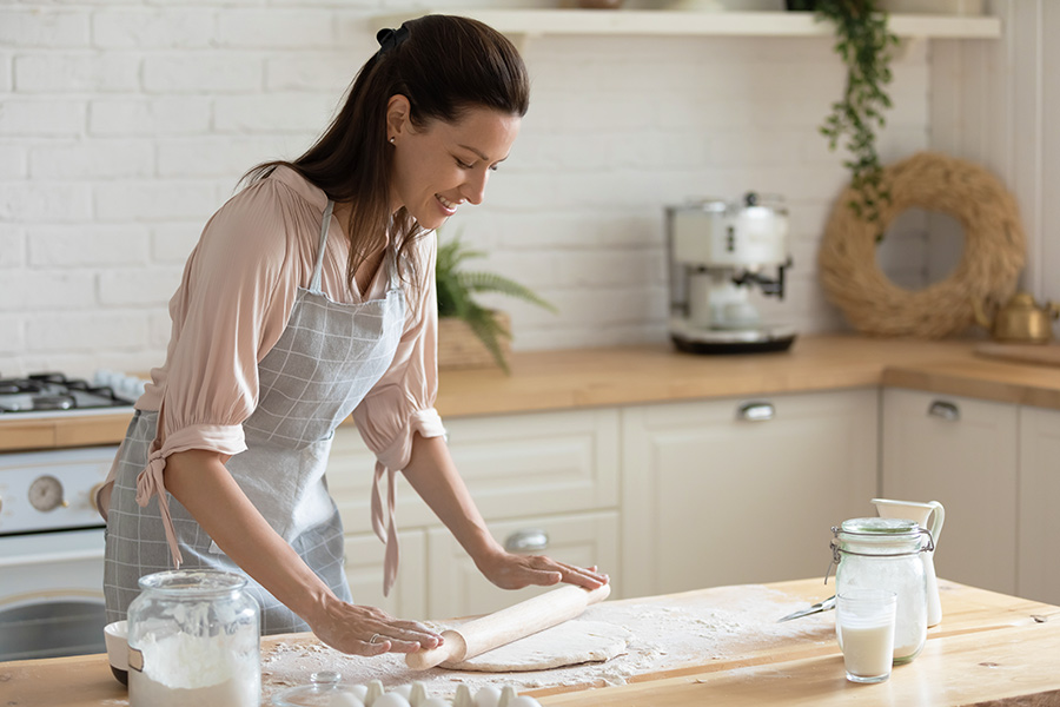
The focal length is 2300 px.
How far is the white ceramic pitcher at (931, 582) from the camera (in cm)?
266.3
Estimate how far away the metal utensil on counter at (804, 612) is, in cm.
273.9
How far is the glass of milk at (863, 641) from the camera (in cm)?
251.2
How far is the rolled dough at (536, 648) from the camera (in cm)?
263.0
